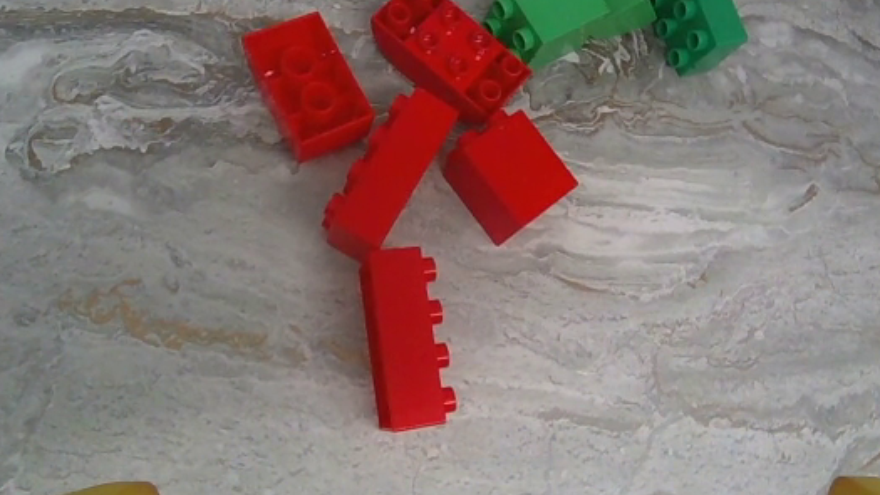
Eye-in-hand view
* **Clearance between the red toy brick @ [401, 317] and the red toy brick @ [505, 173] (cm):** 3.4
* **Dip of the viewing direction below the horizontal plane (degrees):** 71
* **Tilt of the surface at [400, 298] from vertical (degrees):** 87
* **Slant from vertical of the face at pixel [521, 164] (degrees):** 89
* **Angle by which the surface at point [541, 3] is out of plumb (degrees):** 89
